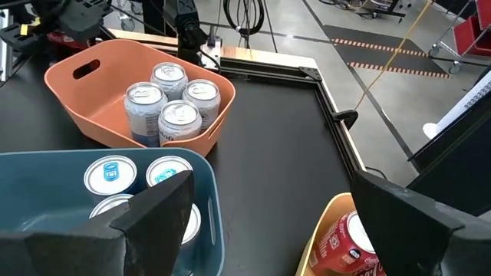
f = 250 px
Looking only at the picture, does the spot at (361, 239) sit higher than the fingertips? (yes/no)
no

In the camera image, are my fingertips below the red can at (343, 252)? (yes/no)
no

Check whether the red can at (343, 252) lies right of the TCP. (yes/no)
yes

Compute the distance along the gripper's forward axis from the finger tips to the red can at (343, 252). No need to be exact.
roughly 14 centimetres

